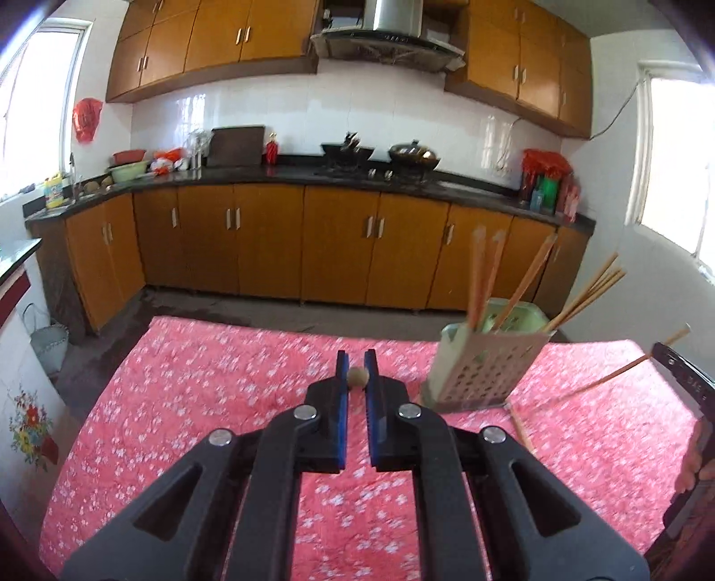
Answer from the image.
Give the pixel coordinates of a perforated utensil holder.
[485, 371]
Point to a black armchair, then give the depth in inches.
The camera can't see the black armchair from here.
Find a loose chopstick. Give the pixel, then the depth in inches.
[520, 424], 12.4 inches
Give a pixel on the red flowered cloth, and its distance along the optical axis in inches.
[201, 402], 11.6 inches
